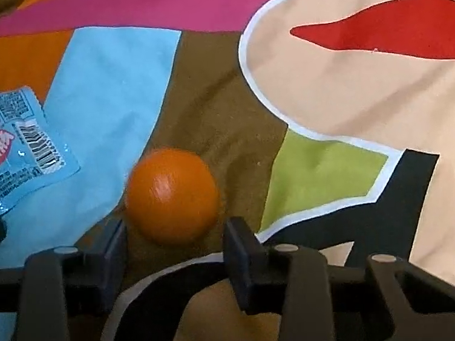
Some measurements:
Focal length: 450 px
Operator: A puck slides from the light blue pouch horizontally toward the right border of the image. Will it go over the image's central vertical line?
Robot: Yes.
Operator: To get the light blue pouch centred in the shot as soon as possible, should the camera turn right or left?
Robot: Left.
